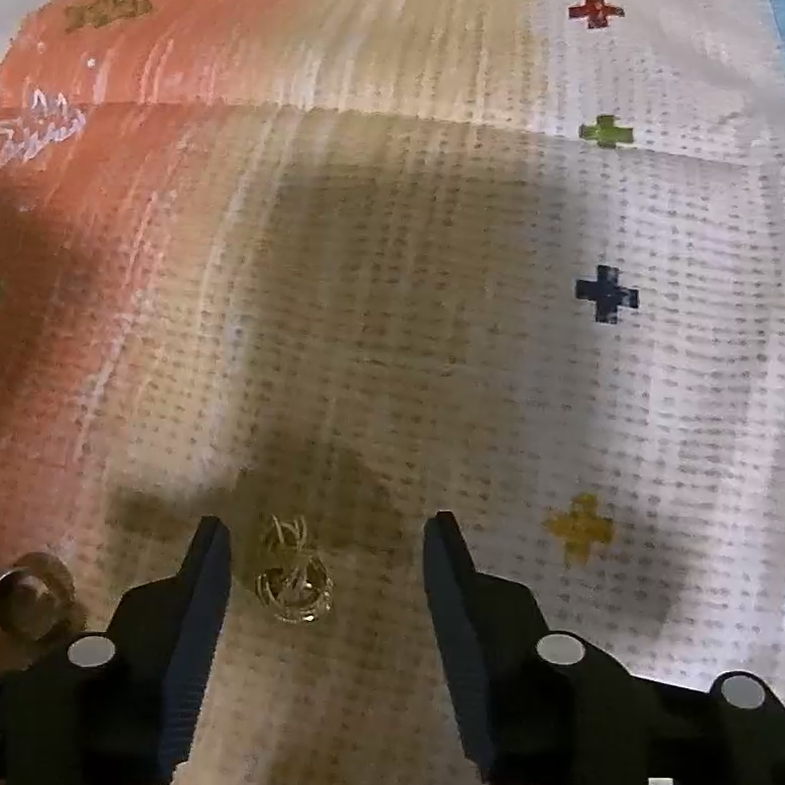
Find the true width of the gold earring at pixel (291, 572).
15 millimeters
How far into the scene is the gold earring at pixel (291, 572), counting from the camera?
130 millimeters
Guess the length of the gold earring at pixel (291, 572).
23 millimeters
